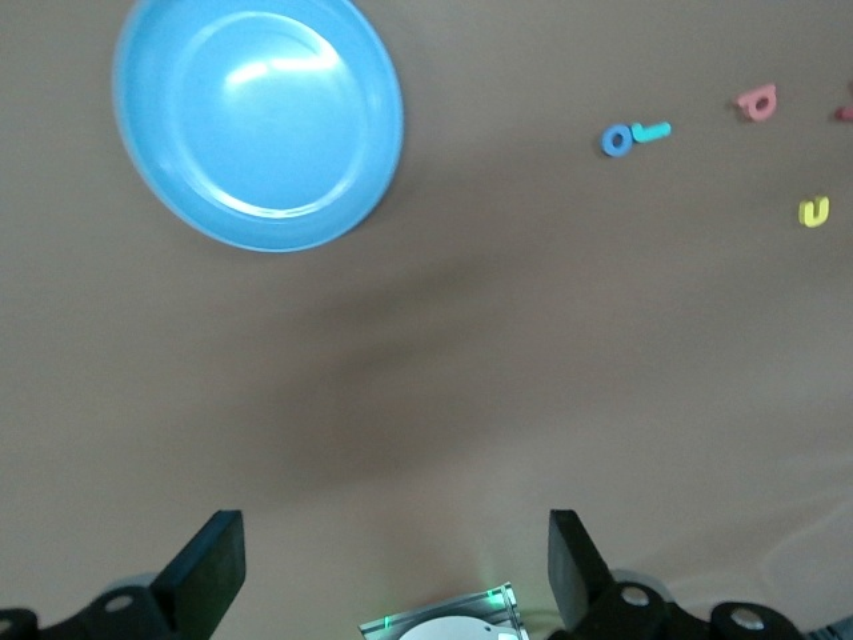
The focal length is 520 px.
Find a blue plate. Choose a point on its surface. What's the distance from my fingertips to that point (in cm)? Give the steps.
Where the fingertips would meet: at (398, 521), depth ≈ 16.4 cm
Blue plate: at (259, 107), depth ≈ 38.3 cm
Ahead = object depth − fingertip depth = 38.3 − 16.4 = 21.9 cm
Right of the fingertips ≈ -11.8 cm
Down from the fingertips ≈ -22.5 cm
Distance = √(ahead² + right² + down²) = √(21.9² + (-11.8)² + (-22.5)²) = 33.5 cm
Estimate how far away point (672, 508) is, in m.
0.610
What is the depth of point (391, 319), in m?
0.469
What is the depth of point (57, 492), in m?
0.501
